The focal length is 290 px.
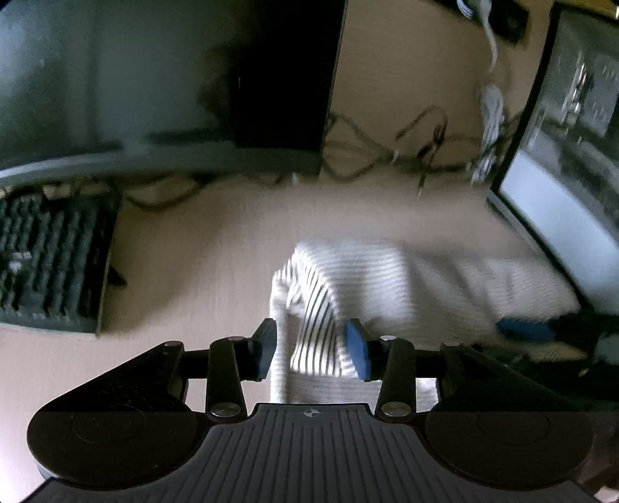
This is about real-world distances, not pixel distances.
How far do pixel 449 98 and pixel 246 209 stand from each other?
36.4cm

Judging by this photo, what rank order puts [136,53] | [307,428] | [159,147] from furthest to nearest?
[159,147], [136,53], [307,428]

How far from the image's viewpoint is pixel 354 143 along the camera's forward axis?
1.372 ft

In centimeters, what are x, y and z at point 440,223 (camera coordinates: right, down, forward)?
(18.0, -4.5, 36.8)

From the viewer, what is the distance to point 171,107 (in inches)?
6.56

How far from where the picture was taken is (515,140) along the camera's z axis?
36.1cm

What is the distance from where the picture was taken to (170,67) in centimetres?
14.8

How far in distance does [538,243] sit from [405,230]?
0.23m

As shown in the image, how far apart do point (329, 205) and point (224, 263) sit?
0.508ft

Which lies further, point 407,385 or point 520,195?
point 520,195

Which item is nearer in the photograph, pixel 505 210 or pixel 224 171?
pixel 224 171

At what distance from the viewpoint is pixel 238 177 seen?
360 mm

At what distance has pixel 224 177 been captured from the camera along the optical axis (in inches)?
13.98

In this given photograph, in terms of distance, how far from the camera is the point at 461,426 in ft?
0.16

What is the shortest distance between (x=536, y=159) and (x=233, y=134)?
45.2 cm

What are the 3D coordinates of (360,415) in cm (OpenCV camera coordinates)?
(1.2, 3.7, 5.9)

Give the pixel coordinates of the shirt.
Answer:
(317, 333)

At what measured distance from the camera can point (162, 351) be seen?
0.09m
